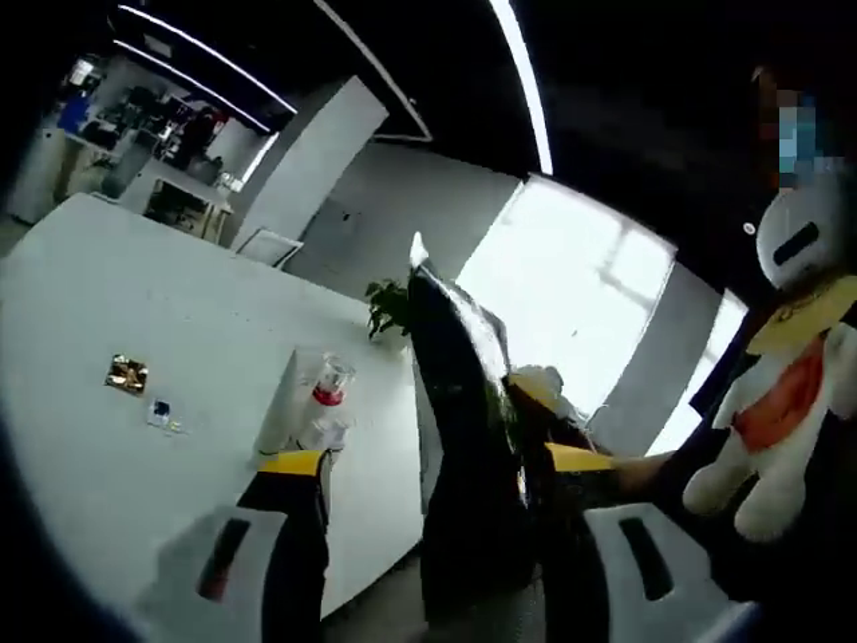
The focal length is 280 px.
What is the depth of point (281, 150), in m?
2.225
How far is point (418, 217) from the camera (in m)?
3.059
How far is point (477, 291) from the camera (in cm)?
272.5
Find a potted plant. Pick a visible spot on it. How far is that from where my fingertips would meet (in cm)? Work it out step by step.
Where the fingertips would meet: at (428, 430), depth ≈ 12.4 cm
Potted plant: at (388, 298), depth ≈ 111.2 cm
Forward = object depth - fingertip depth = 111.2 - 12.4 = 98.8 cm
Right of the fingertips ≈ -17.5 cm
Down from the fingertips ≈ -14.3 cm
Straight-line distance = √(forward² + right² + down²) = √(98.8² + (-17.5)² + (-14.3)²) = 101.4 cm
